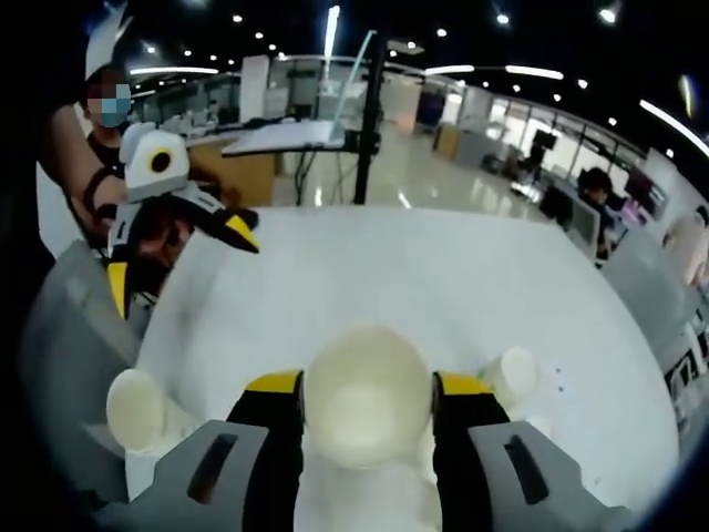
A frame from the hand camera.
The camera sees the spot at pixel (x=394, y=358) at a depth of 4 in.
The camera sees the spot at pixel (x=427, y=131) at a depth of 190 in.
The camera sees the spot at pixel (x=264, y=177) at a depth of 64 in.
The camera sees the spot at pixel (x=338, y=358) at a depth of 4 in.
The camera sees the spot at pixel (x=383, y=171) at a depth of 133 in.
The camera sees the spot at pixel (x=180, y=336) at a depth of 9 in.
